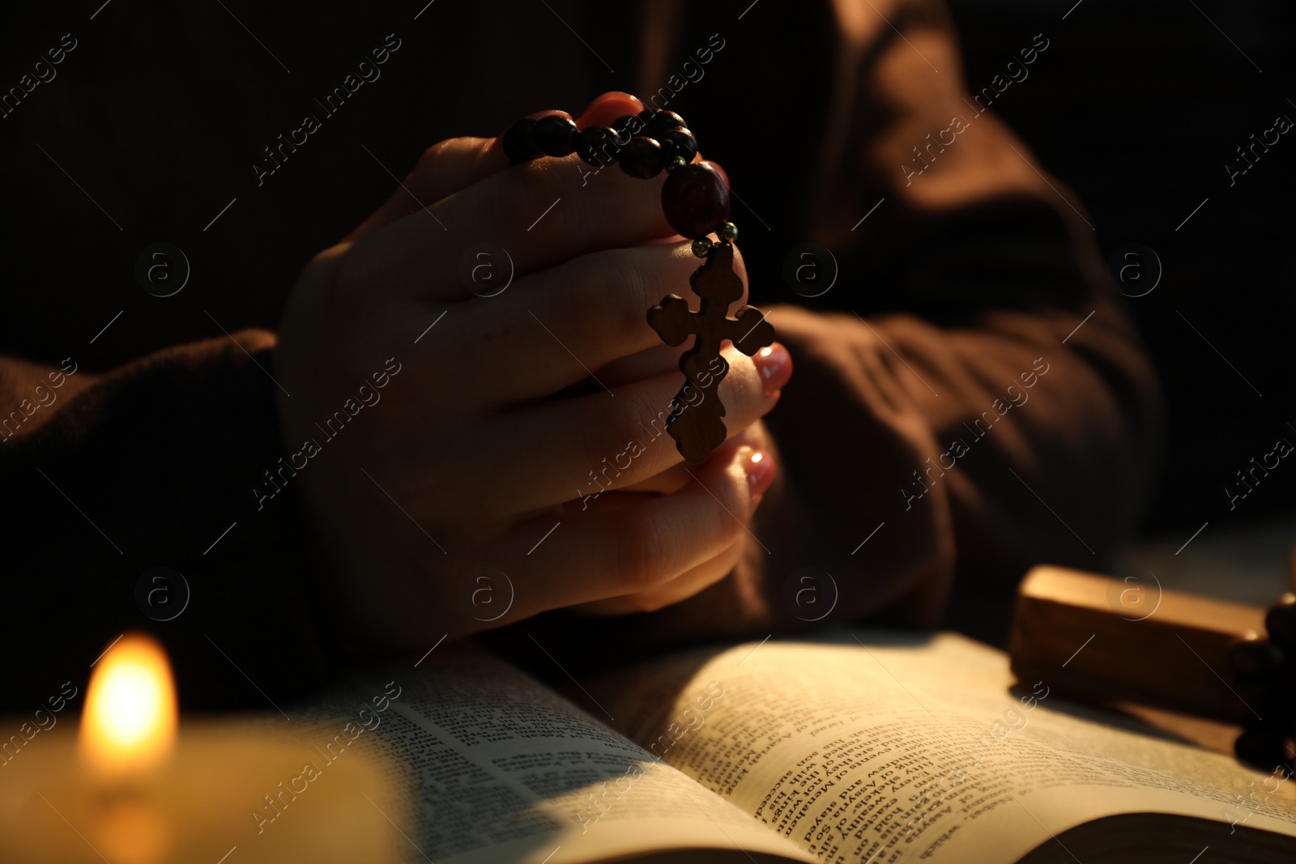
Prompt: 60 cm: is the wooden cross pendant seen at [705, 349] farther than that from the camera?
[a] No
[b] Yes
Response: [a]

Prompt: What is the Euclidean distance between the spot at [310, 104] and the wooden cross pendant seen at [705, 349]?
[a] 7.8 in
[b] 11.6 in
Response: [a]

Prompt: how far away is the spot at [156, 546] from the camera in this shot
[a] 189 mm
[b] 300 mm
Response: [b]

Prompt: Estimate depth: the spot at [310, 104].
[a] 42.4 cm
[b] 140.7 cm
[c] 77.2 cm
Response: [a]

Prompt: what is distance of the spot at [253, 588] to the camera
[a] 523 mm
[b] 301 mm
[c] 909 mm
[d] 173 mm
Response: [b]

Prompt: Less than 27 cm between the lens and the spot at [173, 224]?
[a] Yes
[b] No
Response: [b]

